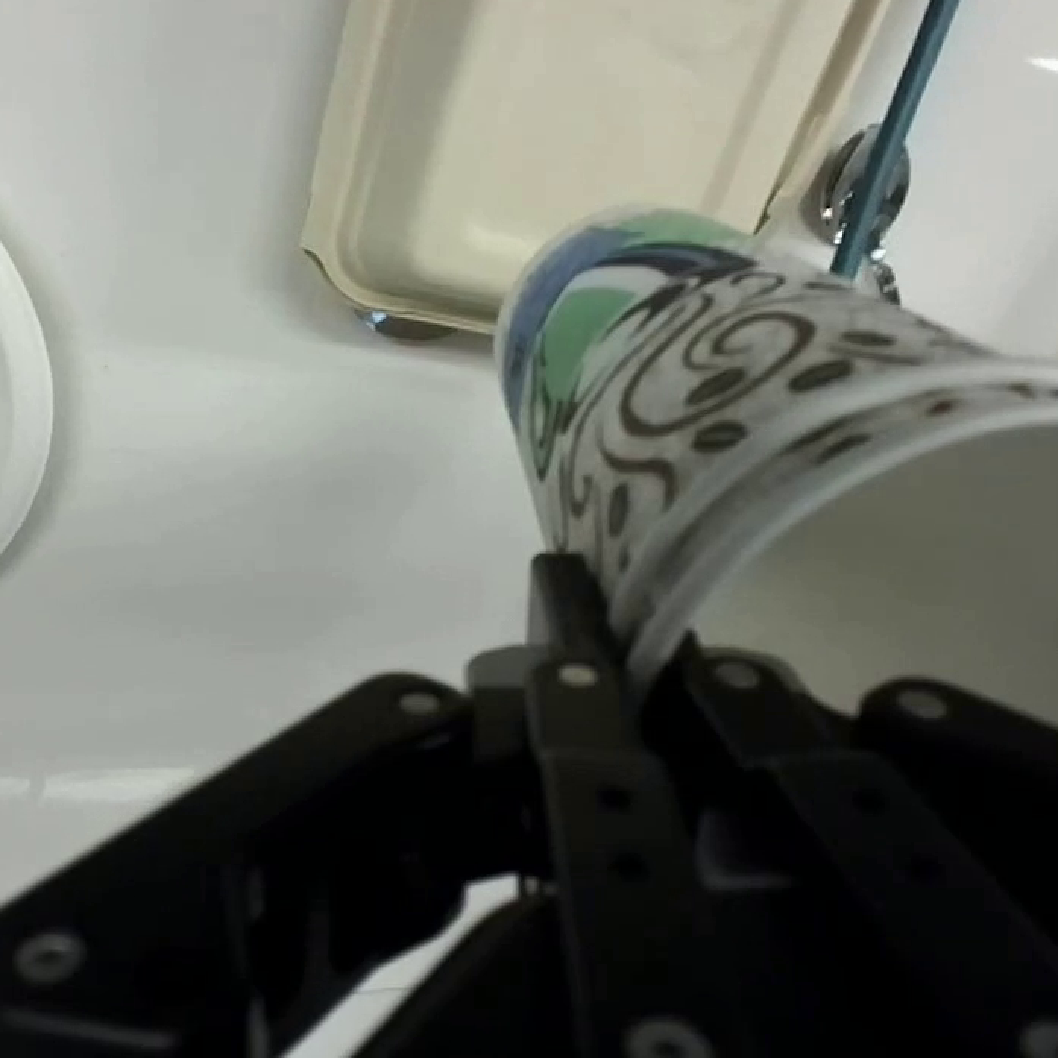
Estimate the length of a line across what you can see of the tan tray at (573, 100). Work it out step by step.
Actual size ≈ 14.6 cm
Opposite edges: (318, 149), (802, 149)
Size in the image = 802 - 318 = 484 px
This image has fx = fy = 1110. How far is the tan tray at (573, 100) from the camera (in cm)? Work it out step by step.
Depth = focal length × actual size / size in the image = 1110 × 14.6 / 484 = 33.5 cm
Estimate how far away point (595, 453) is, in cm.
16.4
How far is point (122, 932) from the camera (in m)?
0.087
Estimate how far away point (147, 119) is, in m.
0.367
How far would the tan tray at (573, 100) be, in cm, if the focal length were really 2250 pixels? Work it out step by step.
Depth = focal length × actual size / size in the image = 2250 × 14.6 / 484 = 67.9 cm
